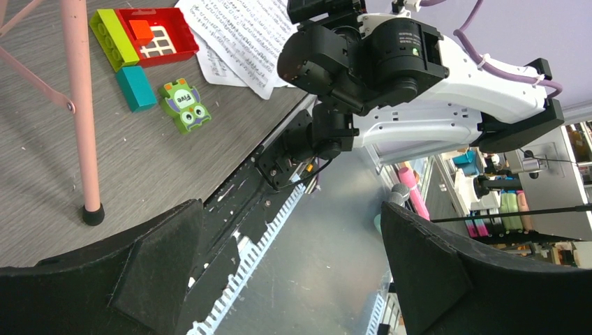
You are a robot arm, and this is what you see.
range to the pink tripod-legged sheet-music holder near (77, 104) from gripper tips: 183mm
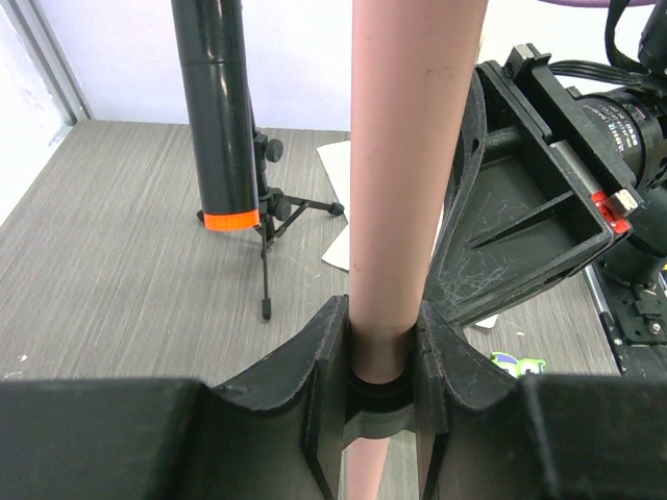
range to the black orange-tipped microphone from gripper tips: 170mm
